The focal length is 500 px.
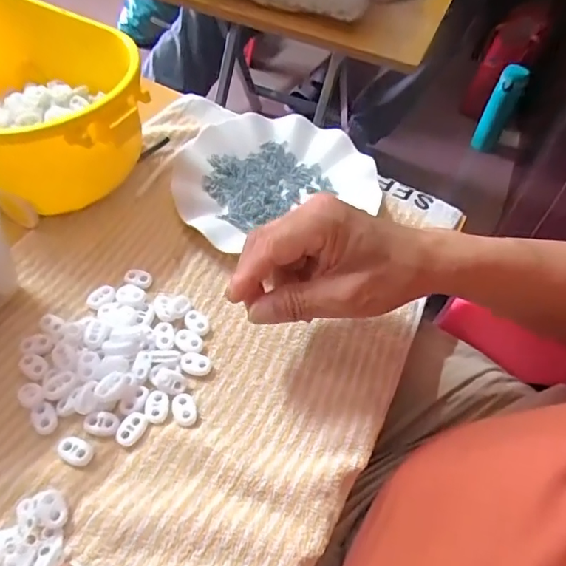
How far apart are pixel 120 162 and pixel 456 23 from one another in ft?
4.144

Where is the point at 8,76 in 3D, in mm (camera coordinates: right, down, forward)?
(-276, -207, 505)

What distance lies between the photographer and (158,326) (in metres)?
0.372

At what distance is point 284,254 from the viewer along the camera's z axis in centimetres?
29.9

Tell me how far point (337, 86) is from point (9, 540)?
1.399 meters

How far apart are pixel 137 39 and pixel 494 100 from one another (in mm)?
1050

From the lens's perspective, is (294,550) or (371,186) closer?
(294,550)

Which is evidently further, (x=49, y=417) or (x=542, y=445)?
(x=49, y=417)

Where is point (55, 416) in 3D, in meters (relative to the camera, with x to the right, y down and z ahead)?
(-0.149, 0.087, 0.328)

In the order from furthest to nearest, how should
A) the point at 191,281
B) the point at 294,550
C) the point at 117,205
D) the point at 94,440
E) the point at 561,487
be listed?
the point at 117,205, the point at 191,281, the point at 94,440, the point at 294,550, the point at 561,487

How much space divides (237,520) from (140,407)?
98 mm

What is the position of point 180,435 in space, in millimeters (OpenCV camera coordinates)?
(-67, 100, 328)

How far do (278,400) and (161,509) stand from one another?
10.2cm

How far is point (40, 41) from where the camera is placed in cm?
47.6

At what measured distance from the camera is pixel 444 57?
1.464 m

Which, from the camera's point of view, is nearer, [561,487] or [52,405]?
[561,487]

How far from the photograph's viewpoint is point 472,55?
146.7cm

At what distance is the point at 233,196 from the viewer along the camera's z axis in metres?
0.460

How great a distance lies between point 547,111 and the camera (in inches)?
53.74

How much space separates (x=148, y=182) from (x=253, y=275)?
209 mm

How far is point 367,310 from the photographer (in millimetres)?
310

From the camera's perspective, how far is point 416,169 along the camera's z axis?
1460mm

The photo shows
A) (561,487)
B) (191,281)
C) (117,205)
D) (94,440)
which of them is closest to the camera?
(561,487)
